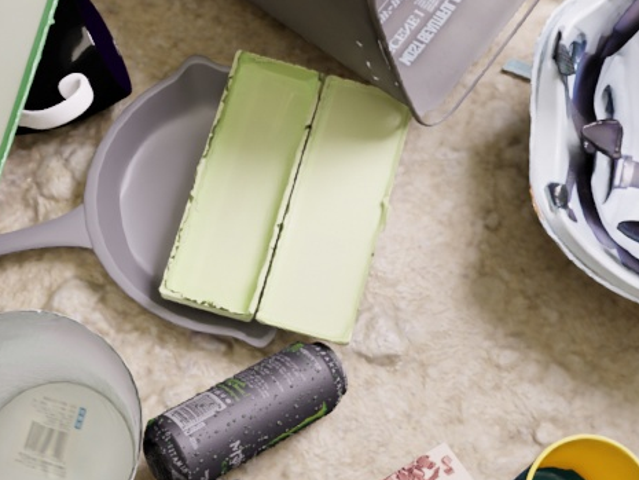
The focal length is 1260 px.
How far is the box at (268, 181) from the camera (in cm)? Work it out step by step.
Endpoints: (317, 73), (246, 322)
Real size ≈ 17.8 cm
Size in pixels = √((317 - 246)² + (322 - 73)²) = 259 px
Distance from the camera = focal length · real size / size in pixels = 1260 · 17.8 / 259 = 86.6 cm
